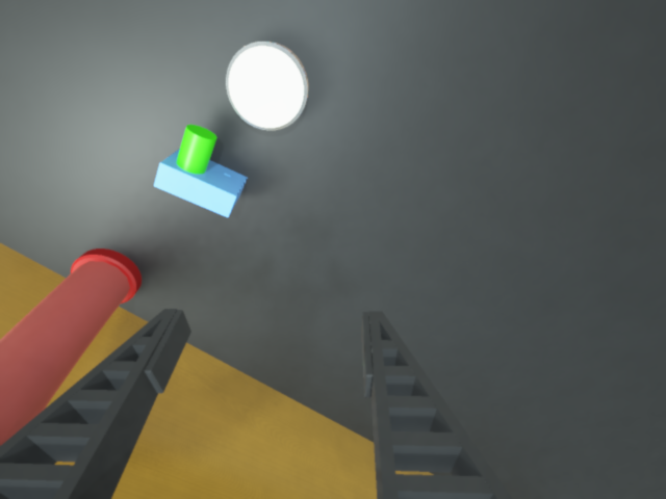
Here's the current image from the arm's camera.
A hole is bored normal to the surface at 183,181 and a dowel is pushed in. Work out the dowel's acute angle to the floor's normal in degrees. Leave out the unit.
0
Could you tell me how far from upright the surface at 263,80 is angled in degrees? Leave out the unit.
90
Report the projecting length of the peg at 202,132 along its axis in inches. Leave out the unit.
1.7
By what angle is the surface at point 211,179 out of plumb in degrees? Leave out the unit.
1
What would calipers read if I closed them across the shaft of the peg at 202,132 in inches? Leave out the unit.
1.3
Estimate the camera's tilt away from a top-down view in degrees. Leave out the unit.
31
